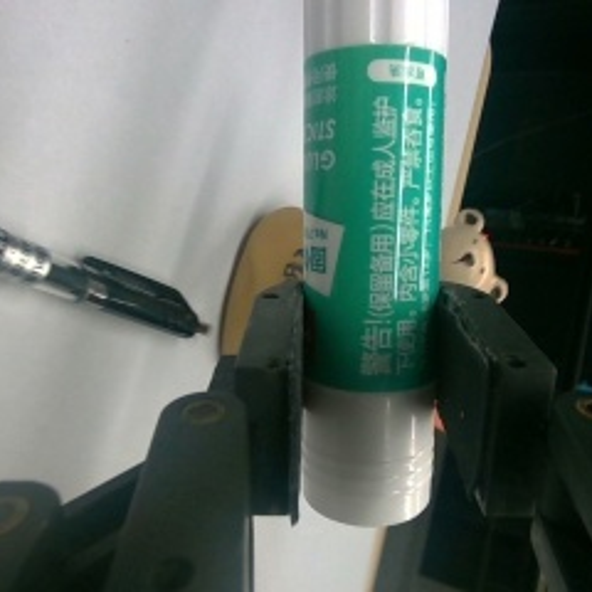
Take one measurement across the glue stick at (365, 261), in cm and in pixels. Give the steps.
True size ≈ 2.0 cm
Opposite edges: (305, 259), (438, 264)
Apparent size = √((438 − 305)² + (264 − 259)²) = 133 px
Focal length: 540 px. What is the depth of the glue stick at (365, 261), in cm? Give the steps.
Depth = focal length × true size / apparent size = 540 × 2.0 / 133 = 8.1 cm
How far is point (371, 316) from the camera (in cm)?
8.0
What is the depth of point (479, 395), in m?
0.068
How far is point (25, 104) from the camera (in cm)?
13.9
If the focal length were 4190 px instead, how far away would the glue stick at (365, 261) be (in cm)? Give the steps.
Depth = focal length × true size / apparent size = 4190 × 2.0 / 133 = 63.0 cm
